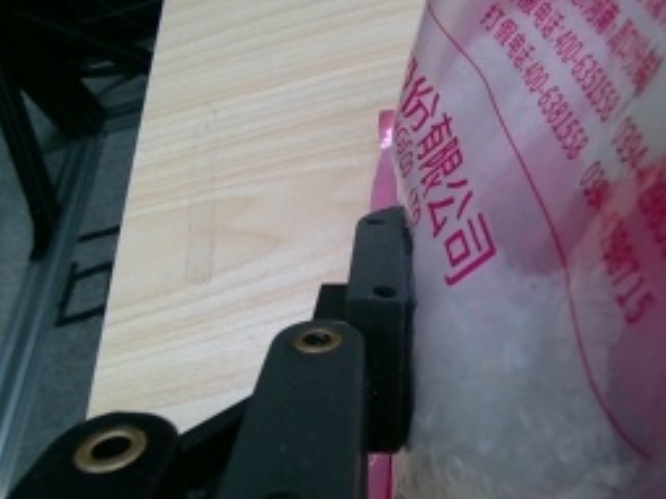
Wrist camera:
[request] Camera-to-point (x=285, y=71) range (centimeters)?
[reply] 23.9 centimetres
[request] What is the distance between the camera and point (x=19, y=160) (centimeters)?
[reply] 116.4 centimetres
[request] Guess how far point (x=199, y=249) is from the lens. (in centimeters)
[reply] 19.5 centimetres
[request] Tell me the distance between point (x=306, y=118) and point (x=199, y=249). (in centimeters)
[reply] 6.4 centimetres
